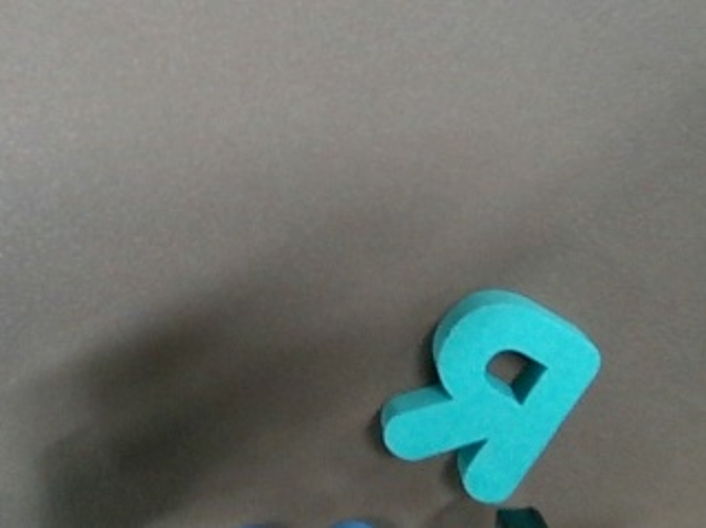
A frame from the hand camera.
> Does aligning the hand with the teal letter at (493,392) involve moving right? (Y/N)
Y.
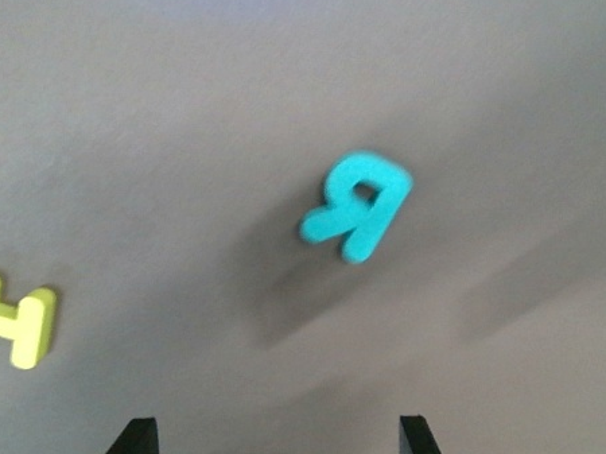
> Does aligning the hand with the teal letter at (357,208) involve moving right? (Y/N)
Y.
